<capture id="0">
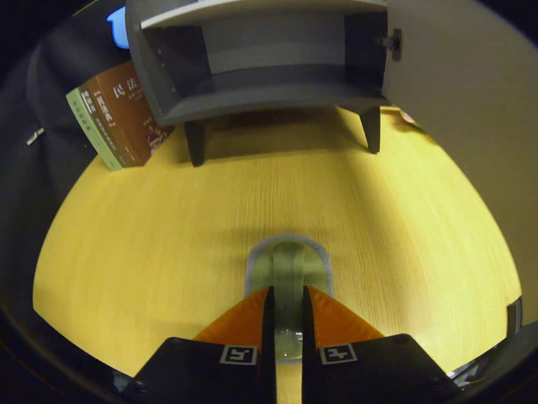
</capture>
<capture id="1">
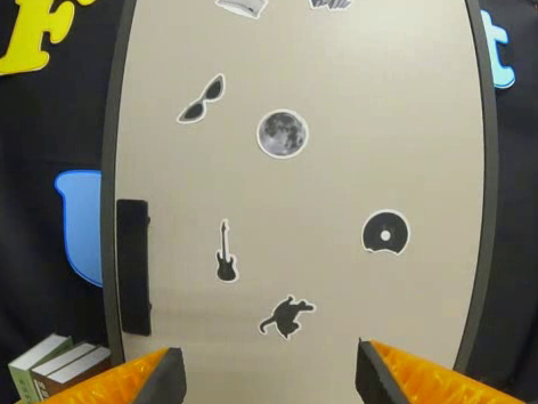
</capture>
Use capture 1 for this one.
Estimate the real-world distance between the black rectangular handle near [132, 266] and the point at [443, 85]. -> I'd say 36.8 cm.
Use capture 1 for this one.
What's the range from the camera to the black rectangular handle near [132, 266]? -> Approximately 34.6 cm.
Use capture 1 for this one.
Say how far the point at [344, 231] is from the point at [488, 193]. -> About 15.2 cm, straight-line.
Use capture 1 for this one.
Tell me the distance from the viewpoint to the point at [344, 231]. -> 33.6 cm or so.
